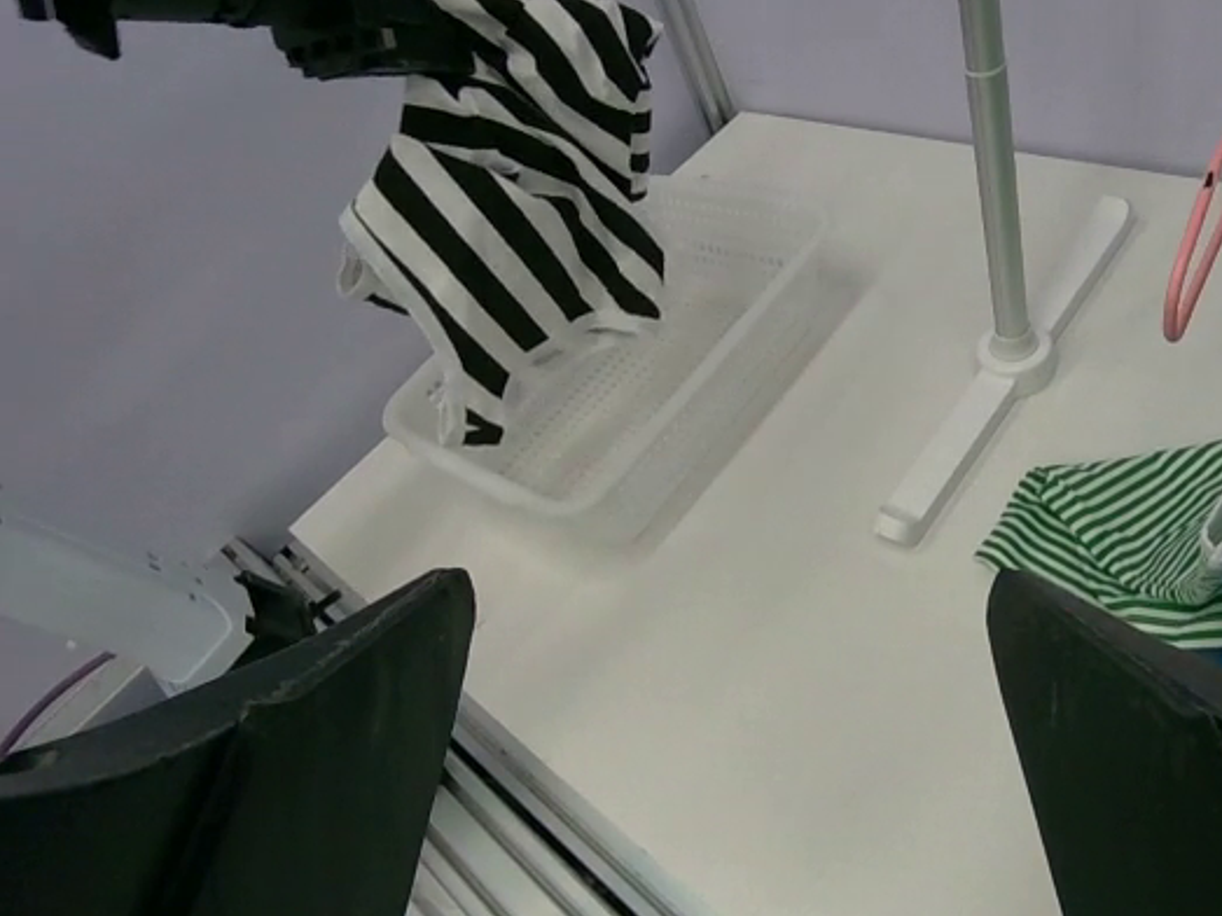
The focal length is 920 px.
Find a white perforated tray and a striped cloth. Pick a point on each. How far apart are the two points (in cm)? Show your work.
White perforated tray: pixel (737, 272), depth ≈ 85.6 cm
Striped cloth: pixel (1146, 557), depth ≈ 57.1 cm
Gap across the image ≈ 35.0 cm
Depth gap = 85.6 − 57.1 = 28.5 cm
Distance = √(gap across the image² + depth gap²) = √(35.0² + 28.5²) = 45.1 cm
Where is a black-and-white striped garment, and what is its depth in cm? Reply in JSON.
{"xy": [498, 230], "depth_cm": 52.6}
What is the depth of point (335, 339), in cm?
89.4
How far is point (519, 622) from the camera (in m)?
0.707
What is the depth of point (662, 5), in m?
1.029
